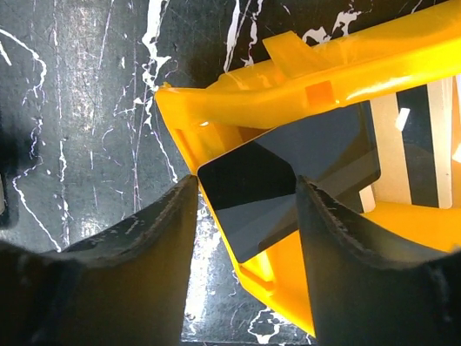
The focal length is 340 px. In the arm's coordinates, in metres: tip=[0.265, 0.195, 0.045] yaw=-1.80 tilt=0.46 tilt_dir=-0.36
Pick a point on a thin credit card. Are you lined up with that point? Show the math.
Thin credit card: pixel (329, 146)
Spot straight below the gripper: (248, 185)
Gap right in the picture: about 0.038 m
Gap up in the picture: about 0.011 m
Picture right, in the arm's axes = (cos(yaw), sin(yaw)) = (cos(-1.80), sin(-1.80)) = (-0.227, -0.974)
Picture up, in the arm's axes = (-sin(yaw), cos(yaw)) = (0.974, -0.227)
Move = gap right * picture right + gap up * picture up = 0.038 * (-0.227, -0.974) + 0.011 * (0.974, -0.227) = (0.002, -0.040) m
New position = tip + move = (0.265, 0.195) + (0.002, -0.040) = (0.267, 0.155) m
Length of the move = sqrt(0.002^2 + (-0.040)^2) = 0.040 m
Lined up (within 0.02 m)? 0.040 >= 0.02, so no
